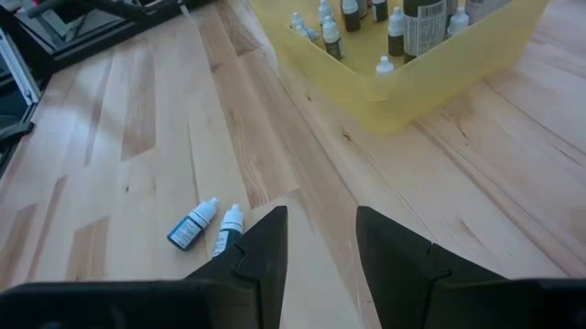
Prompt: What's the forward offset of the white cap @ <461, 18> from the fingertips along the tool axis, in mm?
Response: 192 millimeters

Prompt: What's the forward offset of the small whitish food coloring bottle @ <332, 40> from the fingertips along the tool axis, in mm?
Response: 258 millimeters

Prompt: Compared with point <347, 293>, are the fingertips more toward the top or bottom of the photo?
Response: top

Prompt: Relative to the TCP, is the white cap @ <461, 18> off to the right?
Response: yes

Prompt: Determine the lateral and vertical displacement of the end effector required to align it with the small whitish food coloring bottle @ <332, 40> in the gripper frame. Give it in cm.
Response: 3.1 centimeters to the right; 7.0 centimeters up

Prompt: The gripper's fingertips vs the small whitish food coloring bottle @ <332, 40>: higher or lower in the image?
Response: lower

